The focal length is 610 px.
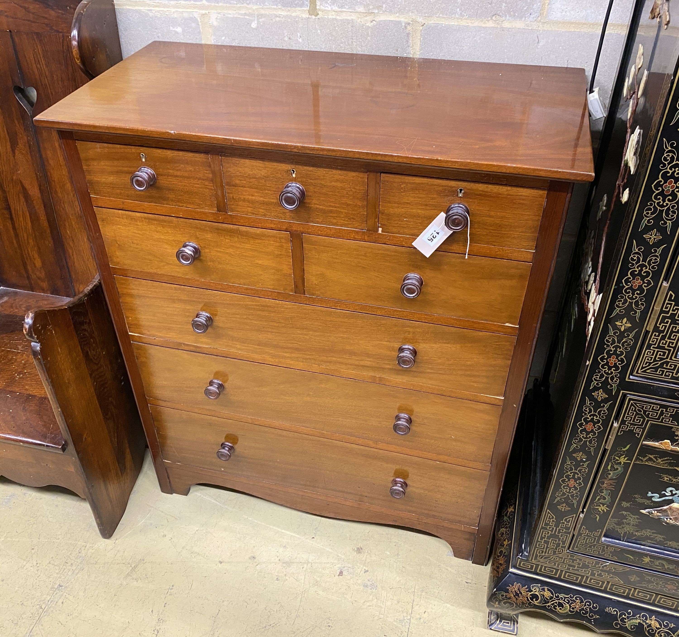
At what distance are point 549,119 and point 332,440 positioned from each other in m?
0.81

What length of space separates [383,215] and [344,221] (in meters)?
0.07

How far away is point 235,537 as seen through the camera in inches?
63.2

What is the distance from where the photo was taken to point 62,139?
3.58ft

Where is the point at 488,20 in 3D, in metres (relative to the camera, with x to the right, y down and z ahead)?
(0.32, -0.63, 1.28)

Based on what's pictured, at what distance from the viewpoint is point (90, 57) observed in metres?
1.34

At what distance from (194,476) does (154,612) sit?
1.11 ft

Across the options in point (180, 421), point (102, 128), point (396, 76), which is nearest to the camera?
point (102, 128)

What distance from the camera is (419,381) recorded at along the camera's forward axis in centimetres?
122

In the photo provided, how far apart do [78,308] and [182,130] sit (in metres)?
0.59

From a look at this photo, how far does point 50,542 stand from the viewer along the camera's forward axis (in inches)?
62.4

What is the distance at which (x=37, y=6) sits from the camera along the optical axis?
1318 millimetres

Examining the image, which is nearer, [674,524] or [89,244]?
[674,524]

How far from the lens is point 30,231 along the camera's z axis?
1628mm

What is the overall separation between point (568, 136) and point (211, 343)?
0.81m

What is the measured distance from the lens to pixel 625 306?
961 mm

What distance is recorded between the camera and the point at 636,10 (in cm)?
116

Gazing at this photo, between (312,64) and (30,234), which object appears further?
(30,234)

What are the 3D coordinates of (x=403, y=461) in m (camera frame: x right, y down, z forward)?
(0.15, 0.32, 1.38)

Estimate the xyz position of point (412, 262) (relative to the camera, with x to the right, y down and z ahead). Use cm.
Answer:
(13, -10, 106)

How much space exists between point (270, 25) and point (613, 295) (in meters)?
0.96

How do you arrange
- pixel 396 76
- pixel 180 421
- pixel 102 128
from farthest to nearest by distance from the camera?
pixel 180 421, pixel 396 76, pixel 102 128

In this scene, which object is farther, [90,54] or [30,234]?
[30,234]
